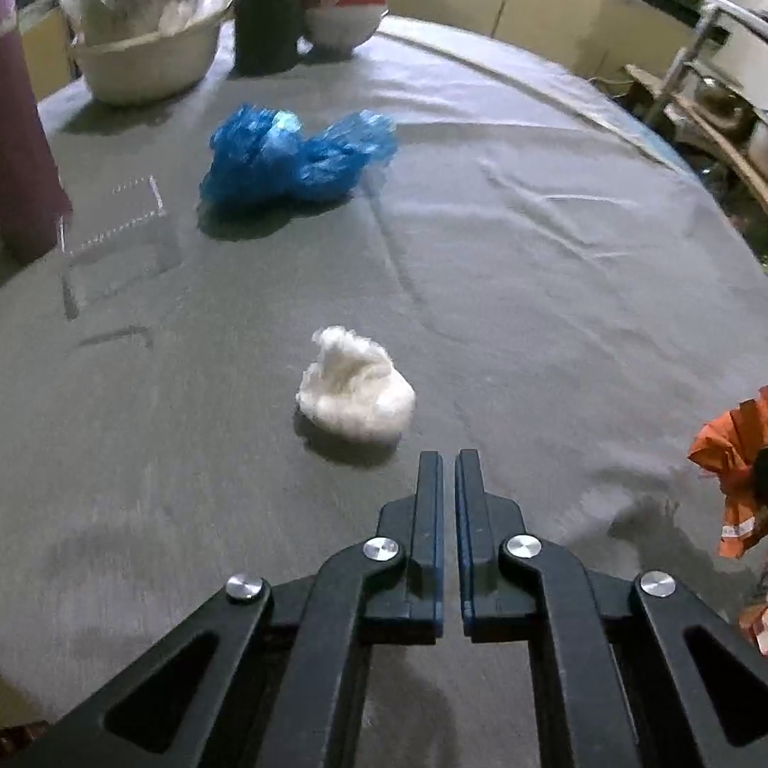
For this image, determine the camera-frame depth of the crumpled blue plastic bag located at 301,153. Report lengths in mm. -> Roughly 235 millimeters
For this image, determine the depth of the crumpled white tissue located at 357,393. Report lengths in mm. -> Roughly 181 millimeters
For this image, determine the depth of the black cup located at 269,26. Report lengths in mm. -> Roughly 325 millimeters
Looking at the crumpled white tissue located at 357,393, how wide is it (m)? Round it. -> Roughly 0.05 meters
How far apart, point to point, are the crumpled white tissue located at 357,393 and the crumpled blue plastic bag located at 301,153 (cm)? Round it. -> Roughly 16 centimeters
